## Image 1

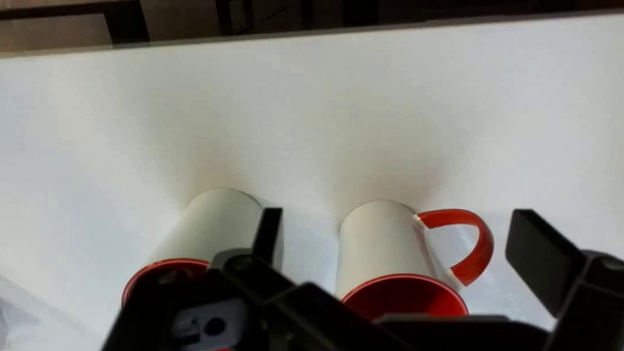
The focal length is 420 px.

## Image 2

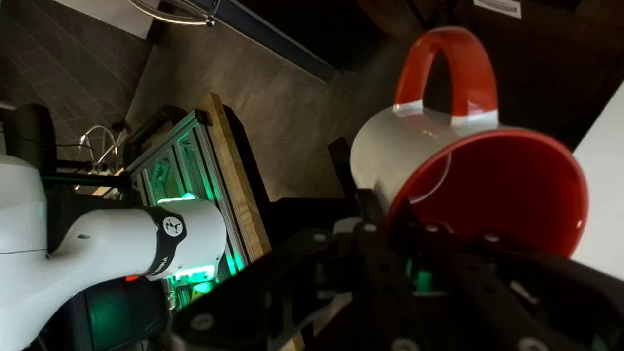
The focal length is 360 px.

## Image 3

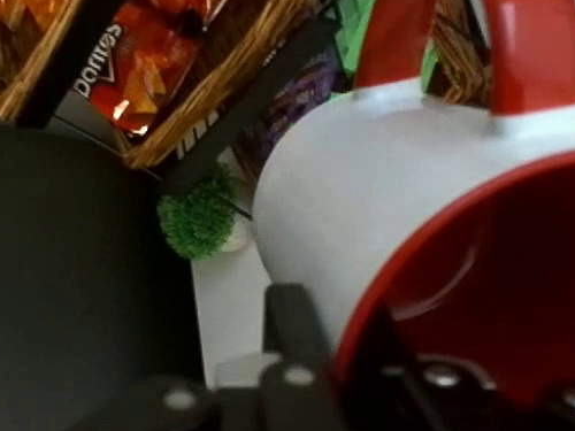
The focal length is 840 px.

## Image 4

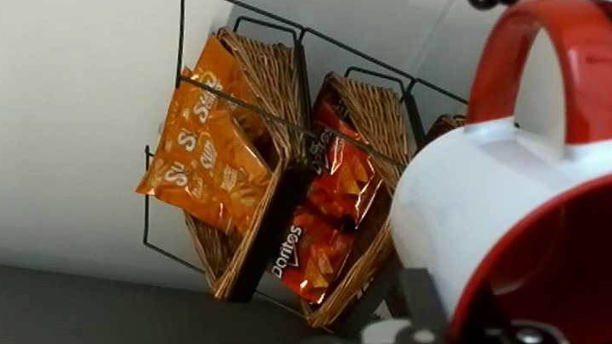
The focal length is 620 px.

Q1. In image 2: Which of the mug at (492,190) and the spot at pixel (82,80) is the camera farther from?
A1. Farther: the spot at pixel (82,80)

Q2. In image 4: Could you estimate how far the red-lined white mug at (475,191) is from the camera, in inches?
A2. The depth is 6.2 inches.

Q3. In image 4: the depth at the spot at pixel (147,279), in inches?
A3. That's 47.9 inches.

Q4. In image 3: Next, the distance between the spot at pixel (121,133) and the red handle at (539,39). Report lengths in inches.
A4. It comes to 29.5 inches.

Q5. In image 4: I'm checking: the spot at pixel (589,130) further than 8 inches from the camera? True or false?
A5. false

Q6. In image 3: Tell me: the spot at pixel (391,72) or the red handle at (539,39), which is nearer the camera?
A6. The red handle at (539,39) is closer.

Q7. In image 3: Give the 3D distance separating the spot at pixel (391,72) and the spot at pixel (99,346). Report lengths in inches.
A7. About 37.4 inches.

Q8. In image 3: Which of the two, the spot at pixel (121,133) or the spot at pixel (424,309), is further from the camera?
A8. The spot at pixel (121,133) lies farther out.

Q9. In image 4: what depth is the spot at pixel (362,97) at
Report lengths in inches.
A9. Depth: 31.2 inches.

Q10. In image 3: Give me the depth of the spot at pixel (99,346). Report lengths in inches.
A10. Estimated at 42.6 inches.

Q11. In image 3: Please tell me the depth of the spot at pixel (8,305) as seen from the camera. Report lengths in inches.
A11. The spot at pixel (8,305) sits about 40.9 inches away.

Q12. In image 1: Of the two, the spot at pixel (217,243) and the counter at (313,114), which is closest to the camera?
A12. The spot at pixel (217,243) is nearer the lens.

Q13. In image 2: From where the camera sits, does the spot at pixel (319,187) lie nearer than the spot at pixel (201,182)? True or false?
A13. false

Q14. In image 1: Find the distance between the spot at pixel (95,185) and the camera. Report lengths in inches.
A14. The depth is 14.2 inches.

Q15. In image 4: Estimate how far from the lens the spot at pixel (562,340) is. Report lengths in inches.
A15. 4.6 inches from the camera.

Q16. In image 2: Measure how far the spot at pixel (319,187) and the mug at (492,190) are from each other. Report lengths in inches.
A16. Straight line: 57.7 inches.

